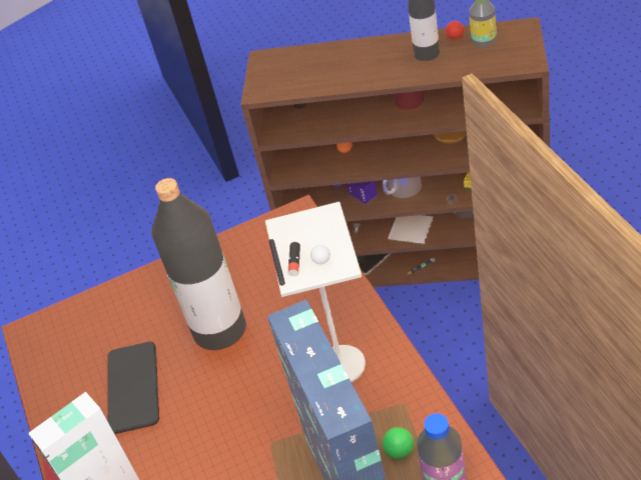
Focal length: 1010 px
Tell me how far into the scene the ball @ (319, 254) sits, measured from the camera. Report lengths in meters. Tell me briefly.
Estimated at 1.28m.
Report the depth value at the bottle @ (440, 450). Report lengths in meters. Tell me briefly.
It's about 1.25m away.
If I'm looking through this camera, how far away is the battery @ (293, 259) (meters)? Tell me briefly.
Approximately 1.30m.
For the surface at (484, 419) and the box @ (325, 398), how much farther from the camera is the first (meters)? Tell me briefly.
The surface at (484, 419) sits 1.31m further back.
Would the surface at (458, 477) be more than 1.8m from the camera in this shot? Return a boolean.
false
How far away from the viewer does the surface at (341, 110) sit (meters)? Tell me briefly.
The surface at (341, 110) sits about 2.49m away.
